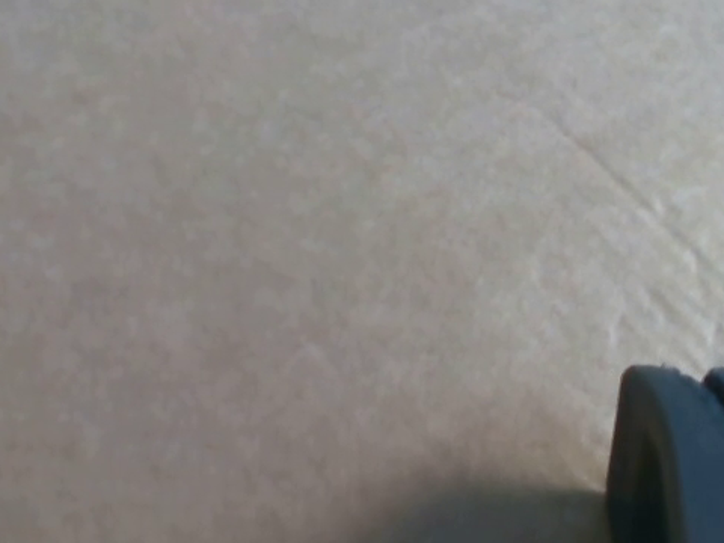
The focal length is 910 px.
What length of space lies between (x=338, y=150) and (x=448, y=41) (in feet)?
0.083

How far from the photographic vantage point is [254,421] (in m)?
0.097

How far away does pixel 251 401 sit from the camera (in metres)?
0.098

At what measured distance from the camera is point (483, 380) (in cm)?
10.2

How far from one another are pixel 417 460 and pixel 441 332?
1.5cm

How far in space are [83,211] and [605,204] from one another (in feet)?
0.210

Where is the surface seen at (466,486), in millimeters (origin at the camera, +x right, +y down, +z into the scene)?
(11, 22, 96)

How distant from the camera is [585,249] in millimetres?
112

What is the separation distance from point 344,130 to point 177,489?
0.164 feet

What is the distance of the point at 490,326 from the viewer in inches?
4.16

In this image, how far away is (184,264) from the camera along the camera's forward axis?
0.105 m

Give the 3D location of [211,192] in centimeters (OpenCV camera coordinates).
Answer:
(-1.8, -1.0, 11.0)

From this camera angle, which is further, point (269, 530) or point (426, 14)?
point (426, 14)

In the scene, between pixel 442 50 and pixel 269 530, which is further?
pixel 442 50

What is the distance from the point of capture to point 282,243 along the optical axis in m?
0.108

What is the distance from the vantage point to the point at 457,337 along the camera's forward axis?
0.104 metres

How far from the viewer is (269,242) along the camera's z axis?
0.108m

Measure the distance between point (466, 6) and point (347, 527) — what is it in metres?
0.076

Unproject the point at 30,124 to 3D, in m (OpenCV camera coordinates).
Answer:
(-0.041, -0.018, 0.112)
